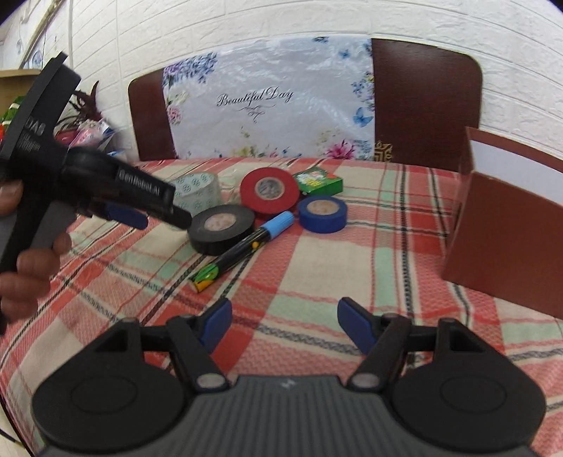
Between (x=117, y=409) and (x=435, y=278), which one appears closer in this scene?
(x=117, y=409)

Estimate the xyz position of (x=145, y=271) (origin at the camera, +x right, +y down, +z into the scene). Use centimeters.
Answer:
(-14.5, 2.9, 23.6)

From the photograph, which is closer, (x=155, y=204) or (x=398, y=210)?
(x=155, y=204)

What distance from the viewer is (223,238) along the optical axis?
0.813 feet

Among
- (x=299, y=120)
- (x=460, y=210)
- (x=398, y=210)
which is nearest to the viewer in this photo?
(x=460, y=210)

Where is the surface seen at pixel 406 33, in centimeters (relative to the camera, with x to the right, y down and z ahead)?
(20.7, -37.0, 31.4)

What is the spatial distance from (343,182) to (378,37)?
0.945 feet

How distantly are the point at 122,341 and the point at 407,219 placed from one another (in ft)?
0.97

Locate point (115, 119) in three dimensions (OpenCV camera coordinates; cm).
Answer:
(-53.1, -38.0, 61.0)

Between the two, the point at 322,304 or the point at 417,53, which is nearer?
the point at 322,304

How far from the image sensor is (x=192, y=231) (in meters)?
0.26

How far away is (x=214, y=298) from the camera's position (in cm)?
20.4

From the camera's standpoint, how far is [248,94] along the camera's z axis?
1.488ft

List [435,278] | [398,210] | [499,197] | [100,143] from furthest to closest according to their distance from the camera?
[100,143], [398,210], [435,278], [499,197]

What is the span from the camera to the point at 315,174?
1.157ft

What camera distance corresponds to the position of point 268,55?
401 mm

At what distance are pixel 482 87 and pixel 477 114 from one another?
6.1 centimetres

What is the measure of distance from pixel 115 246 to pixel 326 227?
0.856 feet

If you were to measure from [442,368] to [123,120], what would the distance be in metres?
0.86

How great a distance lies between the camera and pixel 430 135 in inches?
15.31

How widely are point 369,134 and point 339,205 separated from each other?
230 mm

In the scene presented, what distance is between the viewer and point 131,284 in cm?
21.9

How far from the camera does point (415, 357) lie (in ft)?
0.44
